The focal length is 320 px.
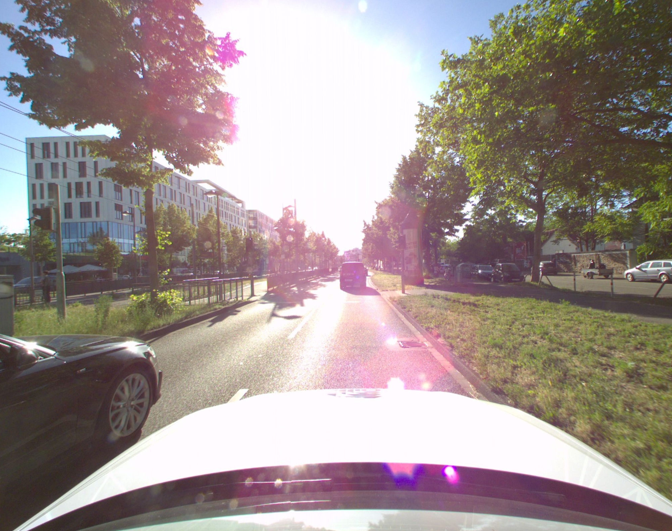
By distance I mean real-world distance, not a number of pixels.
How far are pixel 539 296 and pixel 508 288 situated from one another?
4.95 metres

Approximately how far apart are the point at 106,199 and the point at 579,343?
69049 millimetres

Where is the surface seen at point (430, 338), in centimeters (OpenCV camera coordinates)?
(193, 146, 649)

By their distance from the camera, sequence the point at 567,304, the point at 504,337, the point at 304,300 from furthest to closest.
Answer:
the point at 304,300
the point at 567,304
the point at 504,337

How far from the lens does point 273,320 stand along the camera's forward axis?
9.83 m

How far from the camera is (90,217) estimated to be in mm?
57542

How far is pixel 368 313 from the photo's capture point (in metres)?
10.7

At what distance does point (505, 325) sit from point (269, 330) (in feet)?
18.1

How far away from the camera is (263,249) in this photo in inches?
2390

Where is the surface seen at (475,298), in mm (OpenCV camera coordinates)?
(5305, 1220, 11983)

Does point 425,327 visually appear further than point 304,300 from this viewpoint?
No

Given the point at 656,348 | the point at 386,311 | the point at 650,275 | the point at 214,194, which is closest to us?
the point at 656,348

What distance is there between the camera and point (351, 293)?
60.8 ft

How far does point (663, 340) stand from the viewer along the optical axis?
4773mm

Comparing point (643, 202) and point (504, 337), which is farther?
point (643, 202)

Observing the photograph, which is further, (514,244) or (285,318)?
(514,244)

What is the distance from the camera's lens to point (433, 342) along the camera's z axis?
6.14 metres

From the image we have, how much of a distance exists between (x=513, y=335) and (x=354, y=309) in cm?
655

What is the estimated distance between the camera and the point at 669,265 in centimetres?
1936

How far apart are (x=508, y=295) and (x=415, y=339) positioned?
8134 millimetres

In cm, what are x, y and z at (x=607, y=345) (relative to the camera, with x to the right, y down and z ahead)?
(419, 121, 480)

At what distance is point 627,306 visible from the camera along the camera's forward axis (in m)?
9.14

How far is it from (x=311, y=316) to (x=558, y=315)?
6716 millimetres
